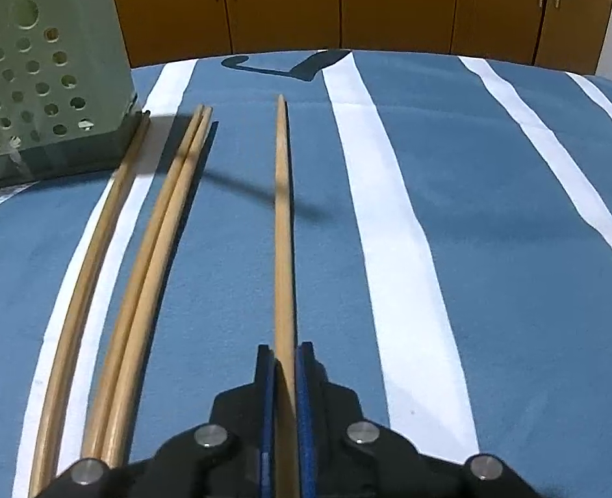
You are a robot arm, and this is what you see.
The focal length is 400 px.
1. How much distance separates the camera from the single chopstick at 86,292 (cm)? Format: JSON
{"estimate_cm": 14.9}
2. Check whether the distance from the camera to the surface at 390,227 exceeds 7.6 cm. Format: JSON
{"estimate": true}
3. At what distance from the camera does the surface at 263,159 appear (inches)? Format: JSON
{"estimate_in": 8.2}
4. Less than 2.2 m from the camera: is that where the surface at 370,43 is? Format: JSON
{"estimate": true}
